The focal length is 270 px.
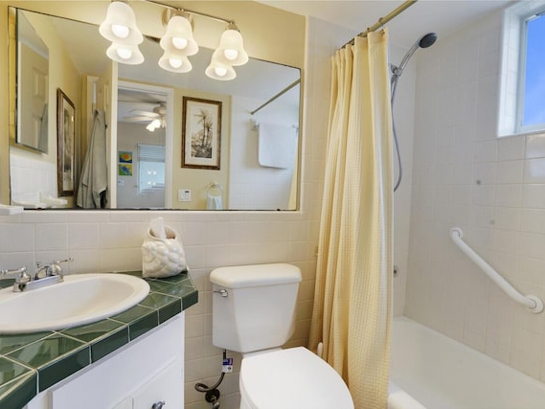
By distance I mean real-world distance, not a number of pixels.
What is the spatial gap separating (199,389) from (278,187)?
3.67 feet

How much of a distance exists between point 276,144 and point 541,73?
4.66 ft

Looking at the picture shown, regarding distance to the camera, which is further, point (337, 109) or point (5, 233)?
point (337, 109)

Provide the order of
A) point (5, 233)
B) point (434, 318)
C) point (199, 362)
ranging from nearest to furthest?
1. point (5, 233)
2. point (199, 362)
3. point (434, 318)

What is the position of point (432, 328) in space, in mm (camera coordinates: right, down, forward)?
(1033, 798, 1769)

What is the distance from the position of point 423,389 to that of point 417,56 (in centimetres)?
216

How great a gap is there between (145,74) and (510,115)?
1.90 metres

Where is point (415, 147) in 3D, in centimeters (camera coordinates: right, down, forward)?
(101, -41, 194)

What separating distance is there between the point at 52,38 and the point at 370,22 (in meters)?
1.61

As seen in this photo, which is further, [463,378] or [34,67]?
[463,378]

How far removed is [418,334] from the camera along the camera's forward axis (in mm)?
1768

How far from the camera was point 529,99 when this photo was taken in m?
1.46

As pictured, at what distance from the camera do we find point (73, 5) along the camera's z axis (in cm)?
113

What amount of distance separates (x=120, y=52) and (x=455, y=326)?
2286 mm

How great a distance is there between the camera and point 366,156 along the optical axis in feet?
4.25

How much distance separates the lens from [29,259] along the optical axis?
1.09 m

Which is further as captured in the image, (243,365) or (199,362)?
(199,362)

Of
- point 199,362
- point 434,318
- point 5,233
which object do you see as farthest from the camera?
point 434,318

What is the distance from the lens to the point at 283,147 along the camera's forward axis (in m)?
1.57

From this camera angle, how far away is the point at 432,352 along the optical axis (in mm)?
1677

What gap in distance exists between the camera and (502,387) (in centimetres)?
137

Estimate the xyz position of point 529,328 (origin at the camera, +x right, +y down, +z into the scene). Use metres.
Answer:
(1.24, 0.60, 1.33)

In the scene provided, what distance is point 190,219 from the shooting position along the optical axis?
133 cm
